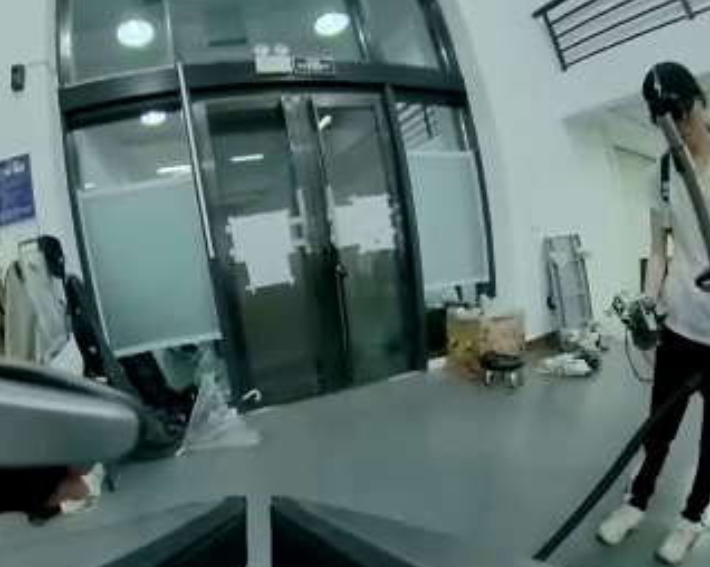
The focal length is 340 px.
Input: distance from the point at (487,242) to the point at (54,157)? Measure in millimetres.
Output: Around 3783 millimetres, point to point.
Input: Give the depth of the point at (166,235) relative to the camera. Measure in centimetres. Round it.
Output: About 220 centimetres.
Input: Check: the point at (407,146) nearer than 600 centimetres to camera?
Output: yes
